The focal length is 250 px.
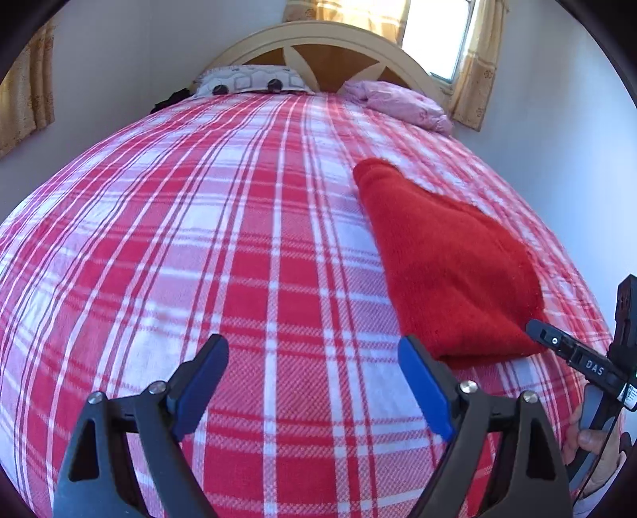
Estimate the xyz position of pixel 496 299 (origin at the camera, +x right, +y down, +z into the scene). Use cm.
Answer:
(15.6, 2.2, 16.1)

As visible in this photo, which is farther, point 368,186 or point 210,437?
point 368,186

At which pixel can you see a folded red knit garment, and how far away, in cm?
(445, 259), 16.0 cm

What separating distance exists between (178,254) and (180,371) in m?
0.15

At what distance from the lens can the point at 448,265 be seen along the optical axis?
0.517ft

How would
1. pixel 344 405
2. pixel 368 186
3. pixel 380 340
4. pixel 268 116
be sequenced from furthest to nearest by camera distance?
pixel 268 116
pixel 368 186
pixel 380 340
pixel 344 405

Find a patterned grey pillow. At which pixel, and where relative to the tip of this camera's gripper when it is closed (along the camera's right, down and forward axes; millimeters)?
[249,80], offset (-297, -971, 753)

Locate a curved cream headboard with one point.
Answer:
(330,36)

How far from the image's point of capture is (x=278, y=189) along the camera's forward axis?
29.0 centimetres

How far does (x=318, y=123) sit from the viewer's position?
23.15 inches

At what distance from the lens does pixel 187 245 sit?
20.6 cm

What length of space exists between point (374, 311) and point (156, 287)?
180mm

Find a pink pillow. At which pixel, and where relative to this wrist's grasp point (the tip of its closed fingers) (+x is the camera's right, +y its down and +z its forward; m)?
[398, 101], offset (0.435, -0.886, 0.805)

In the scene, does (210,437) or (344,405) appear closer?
(210,437)

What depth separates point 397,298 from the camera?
6.51 inches

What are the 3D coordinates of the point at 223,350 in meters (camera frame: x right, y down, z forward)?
(-0.040, 0.035, 0.103)

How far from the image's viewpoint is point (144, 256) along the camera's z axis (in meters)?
0.19

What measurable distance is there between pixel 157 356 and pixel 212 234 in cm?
12.6

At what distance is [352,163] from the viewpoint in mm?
399

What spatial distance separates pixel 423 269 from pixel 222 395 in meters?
0.16

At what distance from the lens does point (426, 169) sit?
1.593 feet
